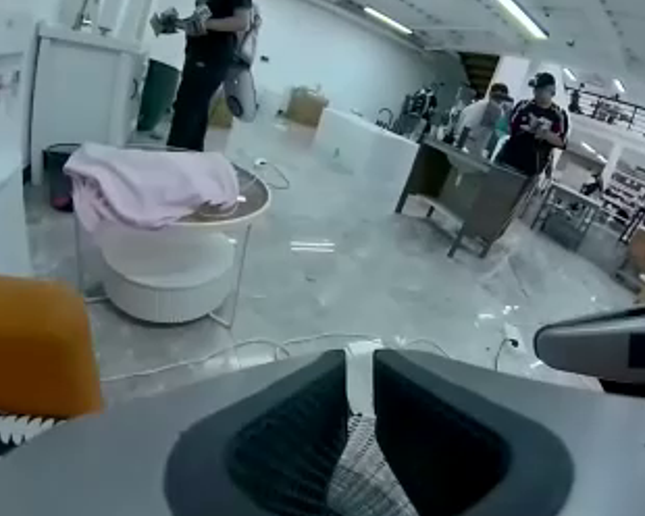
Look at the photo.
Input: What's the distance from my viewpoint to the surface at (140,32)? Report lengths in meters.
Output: 3.22 metres.
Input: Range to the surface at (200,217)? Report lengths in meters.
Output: 0.75 metres.
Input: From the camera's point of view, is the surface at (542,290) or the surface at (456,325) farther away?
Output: The surface at (542,290).
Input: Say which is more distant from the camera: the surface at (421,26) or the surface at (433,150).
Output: The surface at (421,26).
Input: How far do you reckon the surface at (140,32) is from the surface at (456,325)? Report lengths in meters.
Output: 4.82 metres.
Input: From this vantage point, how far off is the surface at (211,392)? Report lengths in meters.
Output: 0.09 metres.
